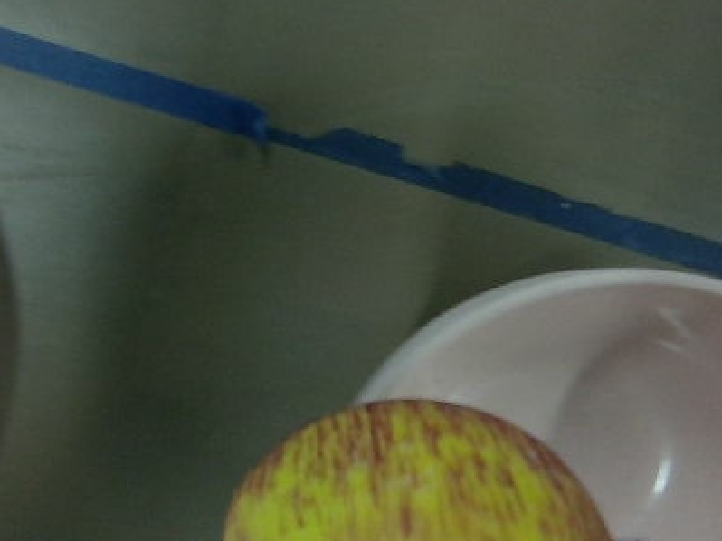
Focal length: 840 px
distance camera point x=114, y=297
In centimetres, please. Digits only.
25.1
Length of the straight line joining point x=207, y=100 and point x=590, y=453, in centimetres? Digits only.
16.5
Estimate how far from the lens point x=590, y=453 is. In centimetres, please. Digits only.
27.4
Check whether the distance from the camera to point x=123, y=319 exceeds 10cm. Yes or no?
yes
